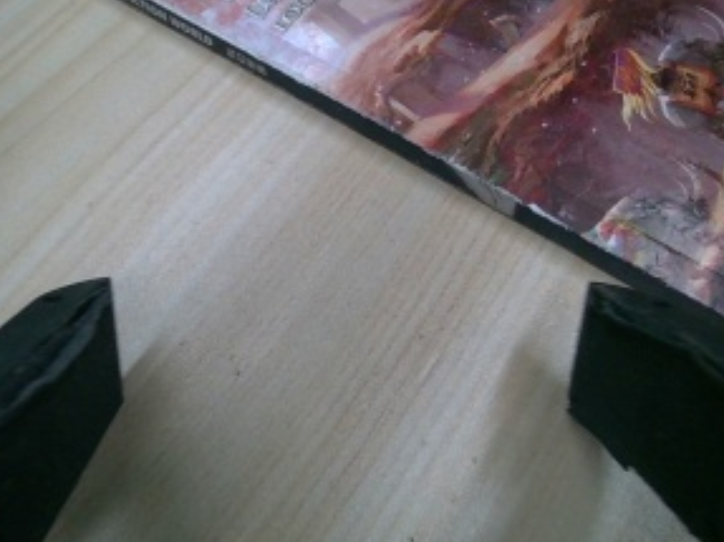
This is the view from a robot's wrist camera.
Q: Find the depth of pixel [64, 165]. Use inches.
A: 4.7 inches
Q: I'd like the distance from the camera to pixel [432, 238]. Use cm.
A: 12.0 centimeters
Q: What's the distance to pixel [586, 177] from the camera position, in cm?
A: 12.1 centimeters
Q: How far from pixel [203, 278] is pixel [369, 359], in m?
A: 0.038 meters
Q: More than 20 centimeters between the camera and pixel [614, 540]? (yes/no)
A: No
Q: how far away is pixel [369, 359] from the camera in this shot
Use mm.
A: 106 millimeters
